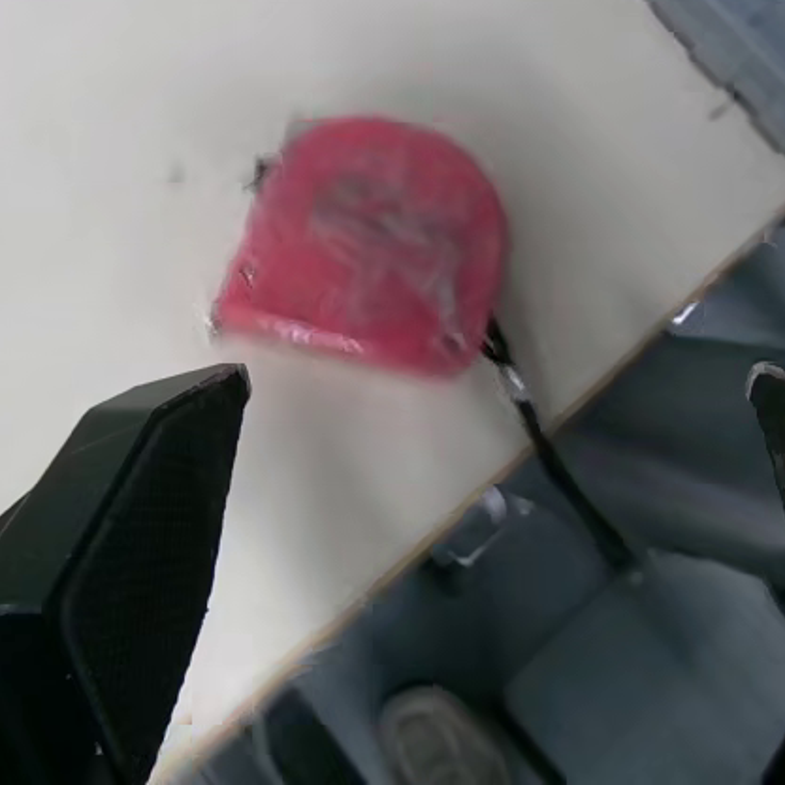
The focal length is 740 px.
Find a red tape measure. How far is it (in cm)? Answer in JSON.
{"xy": [369, 249], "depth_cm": 16.2}
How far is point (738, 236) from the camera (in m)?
0.197
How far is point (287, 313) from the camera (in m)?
0.158
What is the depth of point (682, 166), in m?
0.199
